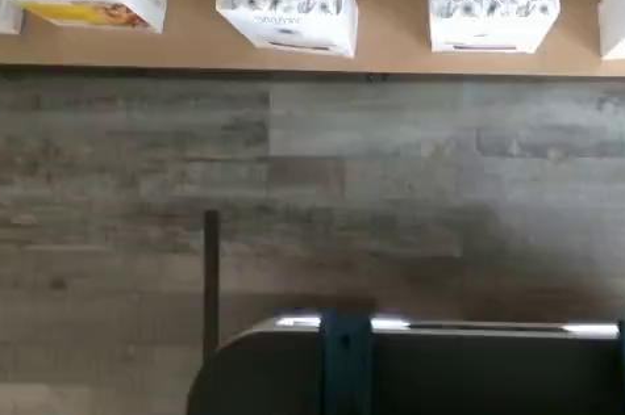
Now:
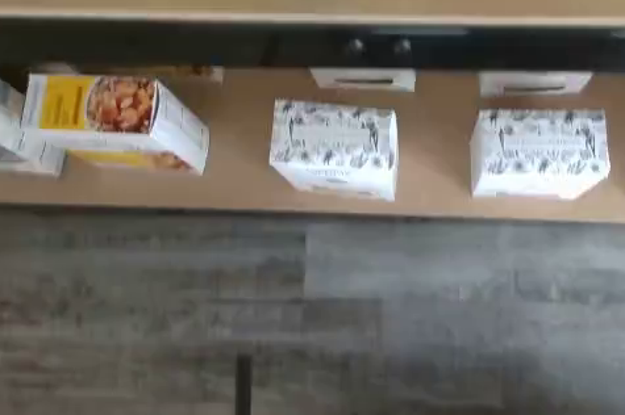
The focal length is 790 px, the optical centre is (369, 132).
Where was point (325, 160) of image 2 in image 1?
[272, 7]
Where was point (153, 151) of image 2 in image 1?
[102, 2]
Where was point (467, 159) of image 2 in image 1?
[425, 12]
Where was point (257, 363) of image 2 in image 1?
[224, 217]
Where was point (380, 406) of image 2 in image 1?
[344, 257]
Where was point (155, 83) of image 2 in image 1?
out of view
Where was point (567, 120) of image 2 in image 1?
out of view
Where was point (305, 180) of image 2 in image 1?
[258, 32]
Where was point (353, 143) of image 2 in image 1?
out of view
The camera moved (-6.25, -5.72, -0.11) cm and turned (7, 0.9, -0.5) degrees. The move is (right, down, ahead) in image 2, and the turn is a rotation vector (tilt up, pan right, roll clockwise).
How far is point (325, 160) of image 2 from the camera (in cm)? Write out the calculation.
Match in image 1: (272, 7)
Lens distortion: small
With the camera's turn undone = (272, 7) rotated by (-7, -0.9, 0.5) degrees = (261, 103)
Disparity in x = 261 - 325 = -64 px
Pixels from centre = 261 - 369 = -108 px
Depth = (focal length * move right - pixels from centre * move ahead) / disparity = (790 * (-6.25) - (-108) * (-0.11)) / (-64) = (-4937.5 - 11.88) / (-64) = -4949.38 / (-64) = 77.3 cm
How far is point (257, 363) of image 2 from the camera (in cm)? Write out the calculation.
Match in image 1: (224, 217)
Lens distortion: small
With the camera's turn undone = (224, 217) rotated by (-7, -0.9, 0.5) degrees = (207, 315)
Disparity in x = 207 - 257 = -50 px
Pixels from centre = 207 - 369 = -162 px
Depth = (focal length * move right - pixels from centre * move ahead) / disparity = (790 * (-6.25) - (-162) * (-0.11)) / (-50) = (-4937.5 - 17.82) / (-50) = -4955.32 / (-50) = 99.1 cm
